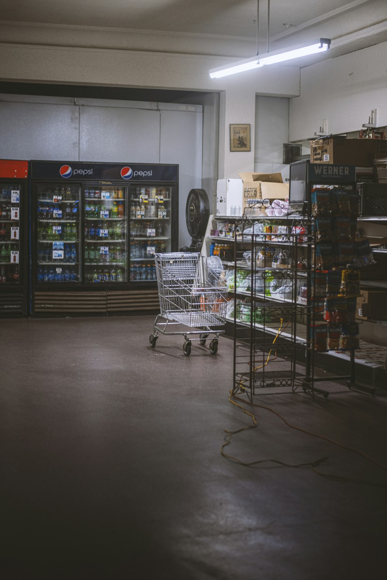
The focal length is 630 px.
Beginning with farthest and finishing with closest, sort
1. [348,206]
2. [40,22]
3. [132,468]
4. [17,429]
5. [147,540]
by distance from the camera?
[40,22] > [348,206] > [17,429] > [132,468] > [147,540]

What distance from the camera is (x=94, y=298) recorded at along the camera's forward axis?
31.6ft

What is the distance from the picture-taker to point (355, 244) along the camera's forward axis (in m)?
5.30

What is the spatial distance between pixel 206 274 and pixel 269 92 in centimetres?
379

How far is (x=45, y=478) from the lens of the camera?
344cm

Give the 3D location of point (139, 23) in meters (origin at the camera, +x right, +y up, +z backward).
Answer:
(-0.73, 3.59, -8.44)

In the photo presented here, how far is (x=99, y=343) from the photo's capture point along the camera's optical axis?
751 cm

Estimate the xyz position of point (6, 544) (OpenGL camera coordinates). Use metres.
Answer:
(-0.81, -1.10, -2.71)

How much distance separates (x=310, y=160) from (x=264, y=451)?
3477mm

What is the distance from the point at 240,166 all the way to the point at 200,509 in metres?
7.29

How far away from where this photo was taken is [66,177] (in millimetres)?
9398

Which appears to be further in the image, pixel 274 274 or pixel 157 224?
pixel 157 224

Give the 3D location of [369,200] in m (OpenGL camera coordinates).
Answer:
(1.60, 0.81, -5.70)

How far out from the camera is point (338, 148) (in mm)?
5984

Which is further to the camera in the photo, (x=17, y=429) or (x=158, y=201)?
(x=158, y=201)

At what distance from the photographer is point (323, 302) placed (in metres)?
5.35

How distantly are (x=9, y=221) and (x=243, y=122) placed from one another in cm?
384

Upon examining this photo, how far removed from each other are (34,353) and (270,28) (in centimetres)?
539

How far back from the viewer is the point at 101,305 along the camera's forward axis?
9.66 m

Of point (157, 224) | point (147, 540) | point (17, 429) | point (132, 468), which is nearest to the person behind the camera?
point (147, 540)

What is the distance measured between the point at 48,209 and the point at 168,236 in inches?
75.7

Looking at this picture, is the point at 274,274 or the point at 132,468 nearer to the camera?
the point at 132,468

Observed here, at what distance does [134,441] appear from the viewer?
4.07m
